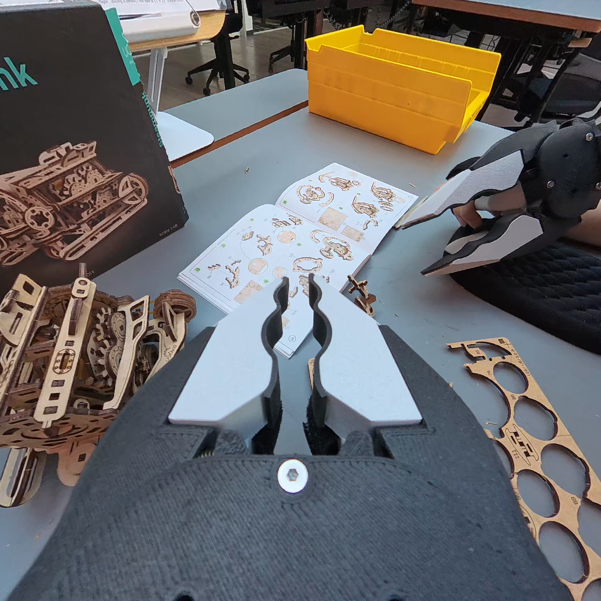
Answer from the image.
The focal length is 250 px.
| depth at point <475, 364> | 21.1 centimetres |
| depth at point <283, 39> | 397.5 centimetres |
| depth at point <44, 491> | 15.4 centimetres |
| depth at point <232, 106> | 50.2 centimetres |
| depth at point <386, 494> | 4.7 centimetres |
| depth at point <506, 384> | 20.8 centimetres |
